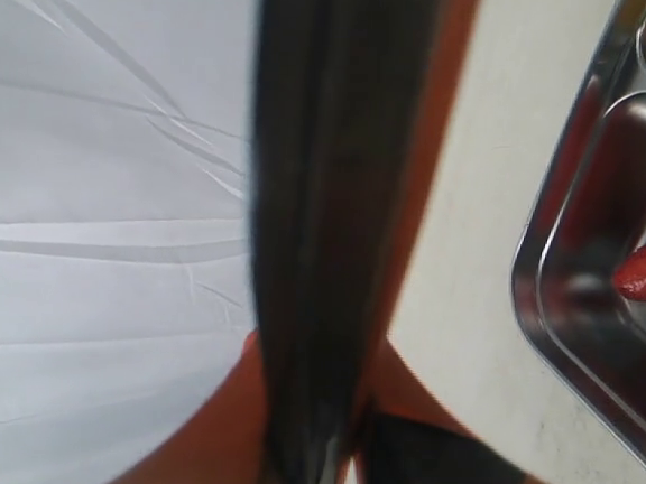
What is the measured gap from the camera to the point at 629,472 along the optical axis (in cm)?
29.4

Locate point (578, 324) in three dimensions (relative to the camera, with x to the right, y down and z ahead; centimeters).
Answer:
(12.4, 4.0, 27.6)

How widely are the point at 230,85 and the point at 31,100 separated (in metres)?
0.19

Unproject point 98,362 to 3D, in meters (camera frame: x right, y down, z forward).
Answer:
(-0.261, 0.140, 0.647)

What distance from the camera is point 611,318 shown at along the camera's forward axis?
0.934 feet

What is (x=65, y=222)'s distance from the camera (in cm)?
57.2

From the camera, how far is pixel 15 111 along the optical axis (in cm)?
51.6

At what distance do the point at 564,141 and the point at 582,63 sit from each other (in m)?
0.11

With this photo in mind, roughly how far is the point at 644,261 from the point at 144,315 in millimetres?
530

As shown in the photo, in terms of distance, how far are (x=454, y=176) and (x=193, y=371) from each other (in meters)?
0.43

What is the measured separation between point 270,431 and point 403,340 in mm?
438

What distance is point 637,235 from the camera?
285mm

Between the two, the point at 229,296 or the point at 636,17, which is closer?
the point at 636,17

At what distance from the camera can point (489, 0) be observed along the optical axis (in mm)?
419

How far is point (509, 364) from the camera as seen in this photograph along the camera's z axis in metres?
0.38

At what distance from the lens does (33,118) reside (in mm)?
524

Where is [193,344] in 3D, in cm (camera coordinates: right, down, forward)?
(-15.9, 12.6, 68.3)

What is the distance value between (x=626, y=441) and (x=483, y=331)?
0.18 m

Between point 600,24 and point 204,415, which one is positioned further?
point 600,24

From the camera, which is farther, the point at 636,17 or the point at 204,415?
the point at 636,17

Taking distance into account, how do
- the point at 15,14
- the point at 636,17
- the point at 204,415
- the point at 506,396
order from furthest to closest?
the point at 15,14
the point at 506,396
the point at 636,17
the point at 204,415

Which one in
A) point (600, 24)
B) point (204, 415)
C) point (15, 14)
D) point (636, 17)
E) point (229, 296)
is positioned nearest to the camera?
point (204, 415)

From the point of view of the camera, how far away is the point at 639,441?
0.22 meters
